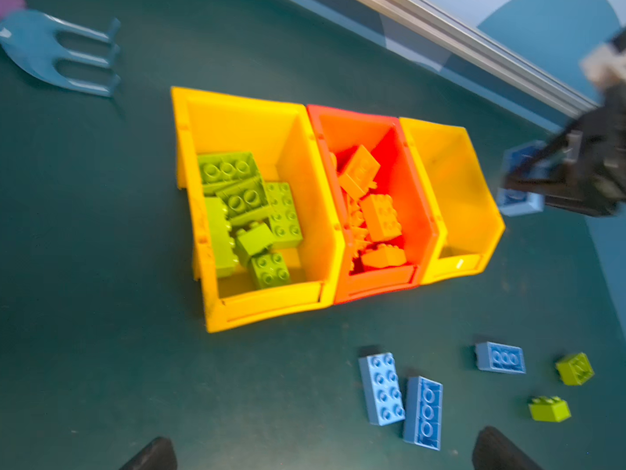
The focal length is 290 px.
In normalised coordinates running from -1 at the left edge to +1 at the right edge, is the lime green lego @ (548, 409)'s horizontal coordinate positive or negative? Answer: positive
Suppose a hand passes sideways just in front of the lens, blocking the blue brick @ (384, 406) later than the lime green lego @ (548, 409). From which side, left or right, did it enter? Answer: right
